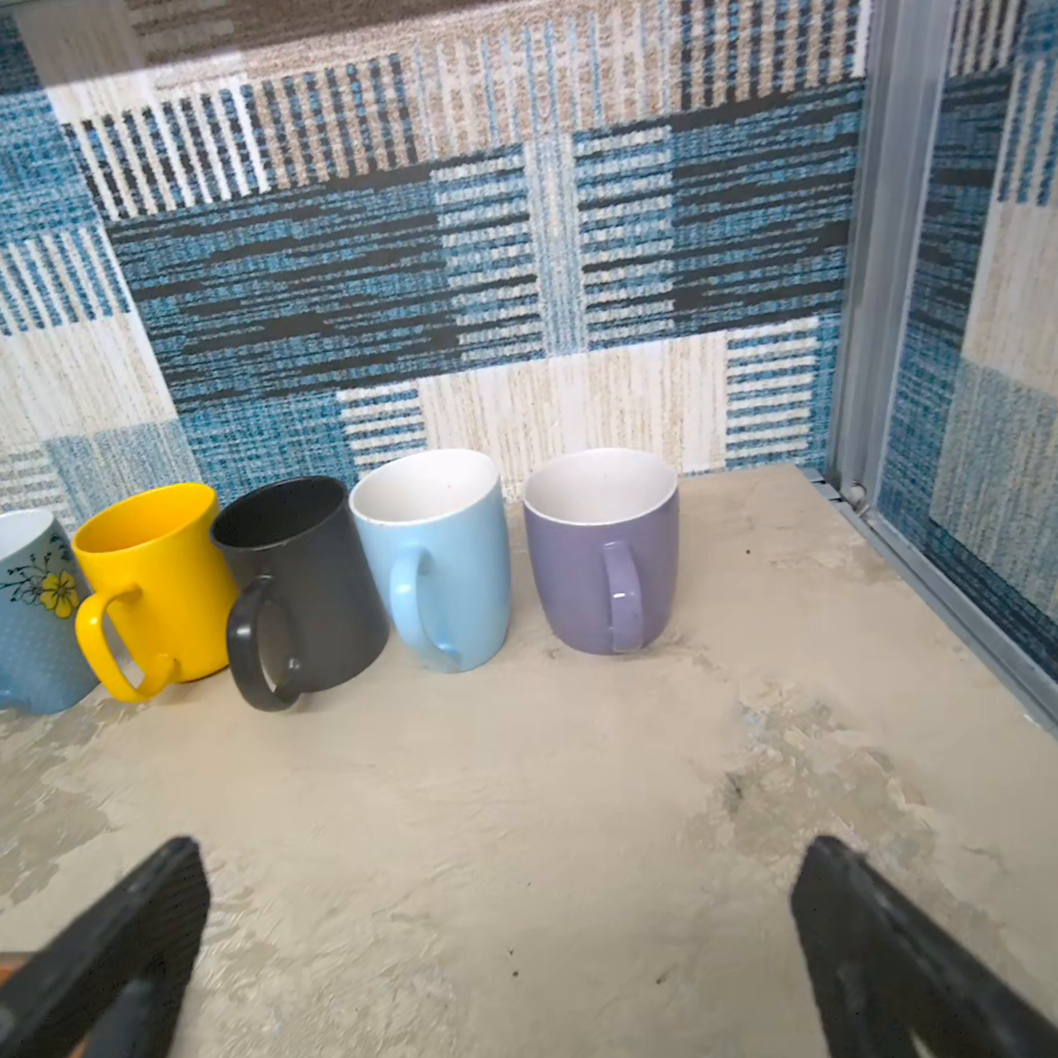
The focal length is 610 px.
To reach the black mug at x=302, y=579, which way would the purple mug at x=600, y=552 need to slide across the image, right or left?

left

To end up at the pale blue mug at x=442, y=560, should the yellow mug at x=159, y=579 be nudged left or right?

right

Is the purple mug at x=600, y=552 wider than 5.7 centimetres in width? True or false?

true

